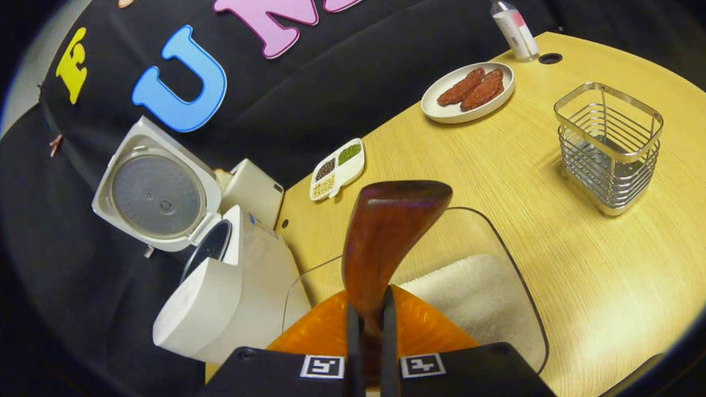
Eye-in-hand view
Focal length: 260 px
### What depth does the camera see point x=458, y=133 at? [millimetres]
Depth: 397 mm.

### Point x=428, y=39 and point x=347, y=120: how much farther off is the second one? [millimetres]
172 mm.

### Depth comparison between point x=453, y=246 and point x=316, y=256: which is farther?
Point x=316, y=256, I'd say.

